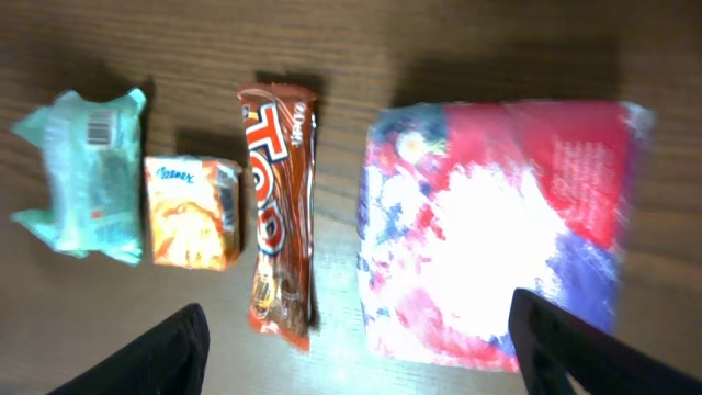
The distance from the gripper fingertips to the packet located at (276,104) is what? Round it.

14 centimetres

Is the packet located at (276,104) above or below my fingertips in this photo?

above

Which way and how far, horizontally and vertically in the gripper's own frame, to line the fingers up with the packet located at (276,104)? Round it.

4 centimetres to the left, 3 centimetres up

